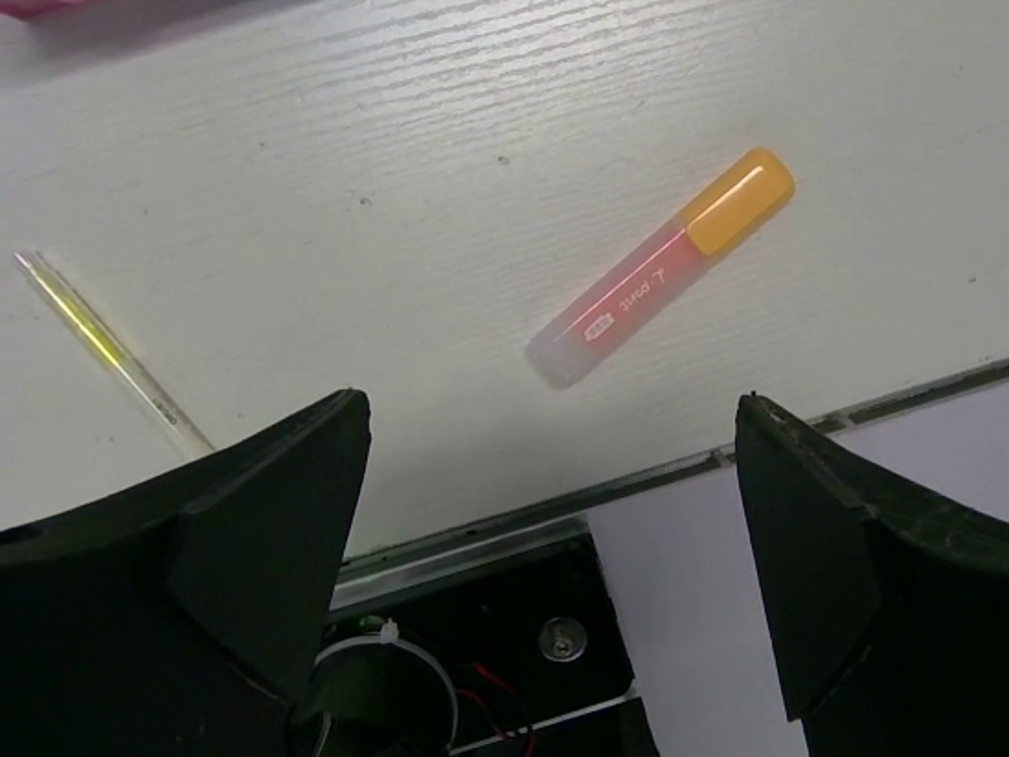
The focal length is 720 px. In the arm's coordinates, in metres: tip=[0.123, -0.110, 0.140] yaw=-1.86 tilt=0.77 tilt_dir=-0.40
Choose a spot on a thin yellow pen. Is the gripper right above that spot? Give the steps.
Thin yellow pen: at (46, 280)
Spot straight below the gripper: (530, 330)
Offset right in the image ≈ -0.181 m
Offset up in the image ≈ 0.021 m
Image right, in the arm's axes = (cos(yaw), sin(yaw)) = (cos(-1.86), sin(-1.86)) = (-0.285, -0.958)
Image up, in the arm's axes = (-sin(yaw), cos(yaw)) = (0.958, -0.285)
Move = offset right · image right + offset up · image up = -0.181 · (-0.285, -0.958) + 0.021 · (0.958, -0.285) = (0.072, 0.167) m
Target = tip + move = (0.123, -0.110) + (0.072, 0.167) = (0.195, 0.057) m
Length of the move = √(0.072² + 0.167²) = 0.182 m
Lined up (within 0.02 m)? 0.182 ≥ 0.02, so no
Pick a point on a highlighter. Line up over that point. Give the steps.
Highlighter: at (754, 188)
Spot straight below the gripper: (530, 330)
Offset right in the image ≈ 0.083 m
Offset up in the image ≈ 0.054 m
Image right, in the arm's axes = (cos(yaw), sin(yaw)) = (cos(-1.86), sin(-1.86)) = (-0.285, -0.958)
Image up, in the arm's axes = (-sin(yaw), cos(yaw)) = (0.958, -0.285)
Move = offset right · image right + offset up · image up = 0.083 · (-0.285, -0.958) + 0.054 · (0.958, -0.285) = (0.028, -0.095) m
Target = tip + move = (0.123, -0.110) + (0.028, -0.095) = (0.151, -0.205) m
Length of the move = √(0.028² + (-0.095)²) = 0.099 m
Lined up before moving (within 0.02 m)? 0.099 ≥ 0.02, so no
